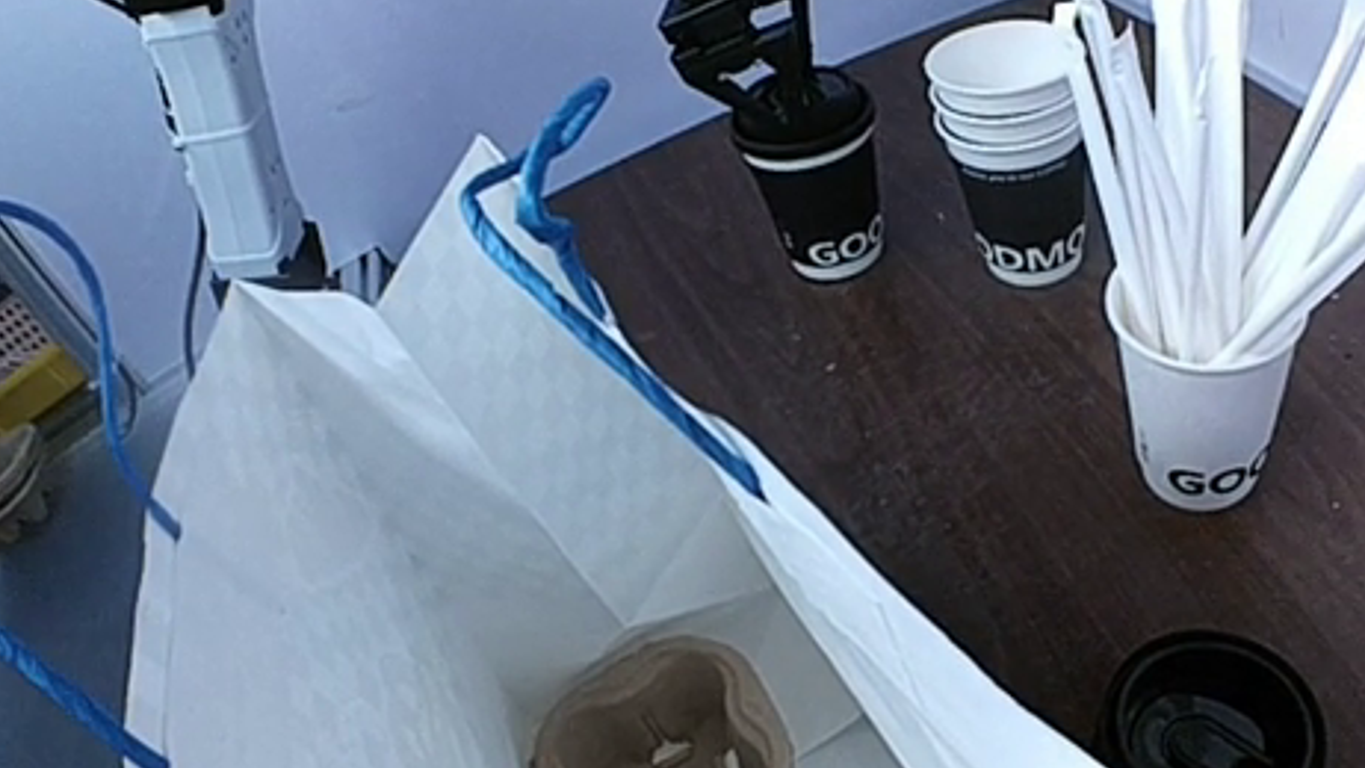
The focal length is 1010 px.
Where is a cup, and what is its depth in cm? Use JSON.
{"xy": [813, 155], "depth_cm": 56.5}
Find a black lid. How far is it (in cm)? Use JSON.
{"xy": [1212, 728], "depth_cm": 35.8}
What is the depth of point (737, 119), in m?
0.571
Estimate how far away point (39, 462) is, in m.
0.771
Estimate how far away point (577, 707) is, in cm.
42.7
